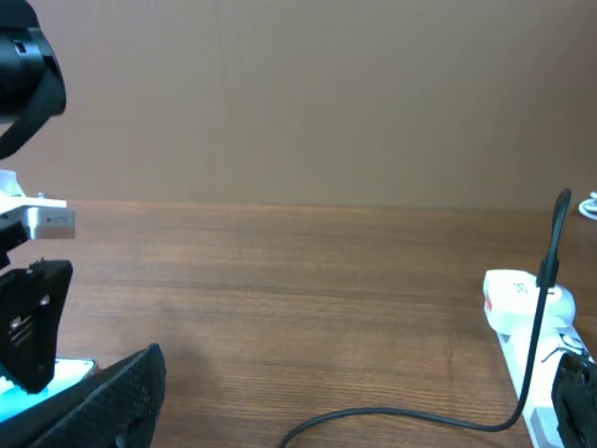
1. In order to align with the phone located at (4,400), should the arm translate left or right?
For the phone located at (4,400), it's left.
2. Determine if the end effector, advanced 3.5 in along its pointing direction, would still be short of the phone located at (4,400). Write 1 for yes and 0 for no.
1
